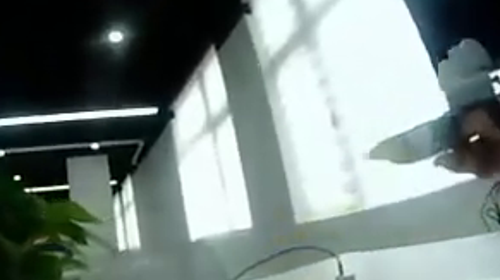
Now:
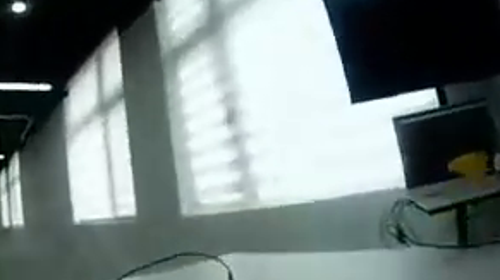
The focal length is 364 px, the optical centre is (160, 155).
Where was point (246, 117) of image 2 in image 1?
[346, 119]
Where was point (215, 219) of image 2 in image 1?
[328, 223]
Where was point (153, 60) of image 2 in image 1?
[253, 74]
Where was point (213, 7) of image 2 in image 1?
[303, 13]
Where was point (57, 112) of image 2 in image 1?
[166, 134]
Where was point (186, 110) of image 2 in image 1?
[290, 119]
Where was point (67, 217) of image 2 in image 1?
[184, 235]
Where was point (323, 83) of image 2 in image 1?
[412, 75]
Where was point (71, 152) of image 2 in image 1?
[183, 171]
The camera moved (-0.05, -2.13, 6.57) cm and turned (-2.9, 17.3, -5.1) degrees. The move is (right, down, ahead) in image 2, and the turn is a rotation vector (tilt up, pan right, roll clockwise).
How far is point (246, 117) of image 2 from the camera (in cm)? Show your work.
Same point in image 1: (346, 119)
Lens distortion: too large to triangulate
Estimated depth ≈ 197.4 cm
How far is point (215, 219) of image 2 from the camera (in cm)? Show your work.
Same point in image 1: (328, 223)
Lens distortion: too large to triangulate
Estimated depth ≈ 216.4 cm
